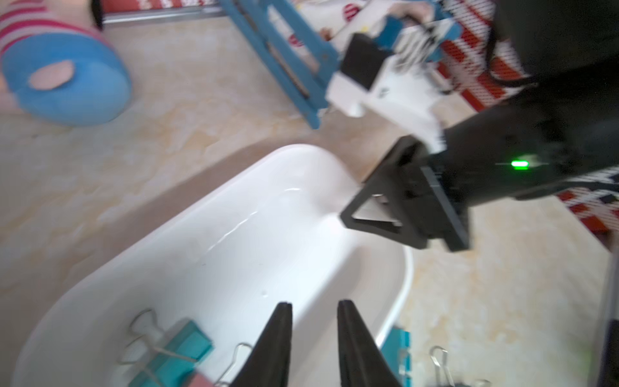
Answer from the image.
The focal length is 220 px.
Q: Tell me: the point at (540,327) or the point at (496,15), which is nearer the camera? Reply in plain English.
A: That would be the point at (496,15).
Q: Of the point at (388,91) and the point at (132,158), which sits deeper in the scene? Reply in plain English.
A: My answer is the point at (132,158).
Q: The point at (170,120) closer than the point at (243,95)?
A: Yes.
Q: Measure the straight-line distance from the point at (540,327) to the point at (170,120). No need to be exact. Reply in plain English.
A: 527 millimetres
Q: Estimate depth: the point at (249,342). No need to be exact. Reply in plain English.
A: Somewhere near 188 millimetres.
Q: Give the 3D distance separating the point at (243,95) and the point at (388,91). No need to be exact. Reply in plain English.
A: It's about 216 millimetres.
